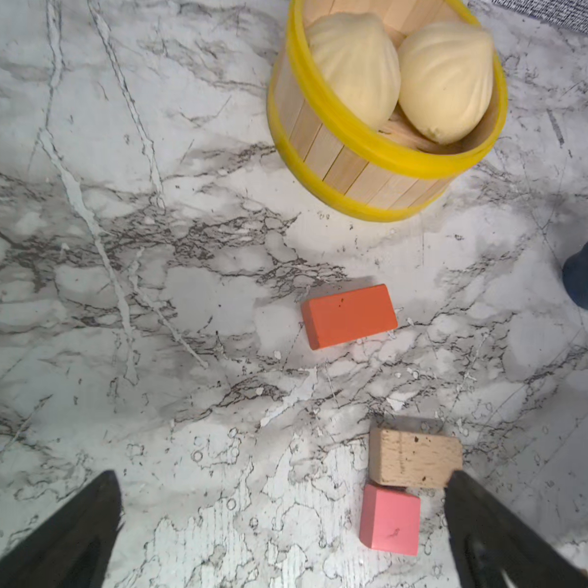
The breadth of the pink cube @ [389, 529] is about 3.4cm.
